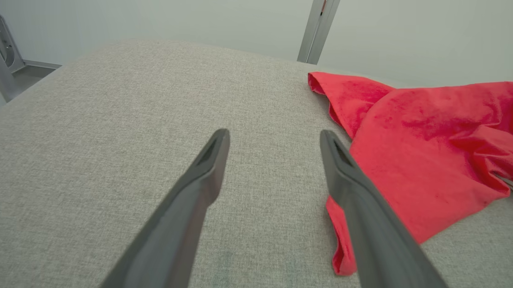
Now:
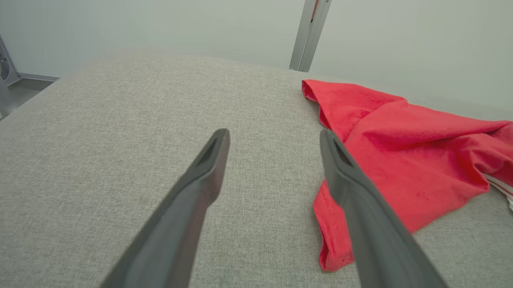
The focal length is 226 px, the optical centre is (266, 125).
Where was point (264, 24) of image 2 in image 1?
[273, 15]
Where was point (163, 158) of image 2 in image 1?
[168, 150]
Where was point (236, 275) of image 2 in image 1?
[243, 277]
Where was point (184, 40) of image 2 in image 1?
[190, 29]
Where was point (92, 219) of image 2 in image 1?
[92, 212]
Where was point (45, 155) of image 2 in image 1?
[45, 143]
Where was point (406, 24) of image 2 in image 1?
[420, 18]
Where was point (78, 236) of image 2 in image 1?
[77, 231]
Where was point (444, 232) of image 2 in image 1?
[462, 237]
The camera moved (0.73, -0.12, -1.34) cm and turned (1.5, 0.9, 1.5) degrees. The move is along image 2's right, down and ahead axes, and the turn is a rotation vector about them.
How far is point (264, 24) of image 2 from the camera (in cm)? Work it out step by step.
Match in image 1: (273, 15)
Lens distortion: small
With the camera's turn undone = (273, 15) rotated by (-1.5, -0.9, -1.5) degrees = (267, 22)
Parallax in x = 267 − 264 = 3 px, too small to triangulate
Depth ≈ 69.4 cm
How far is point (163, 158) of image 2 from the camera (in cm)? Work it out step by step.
Match in image 1: (168, 150)
Lens distortion: small
With the camera's turn undone = (168, 150) rotated by (-1.5, -0.9, -1.5) degrees = (164, 159)
Parallax in x = 164 − 163 = 1 px, too small to triangulate
Depth ≈ 22.8 cm
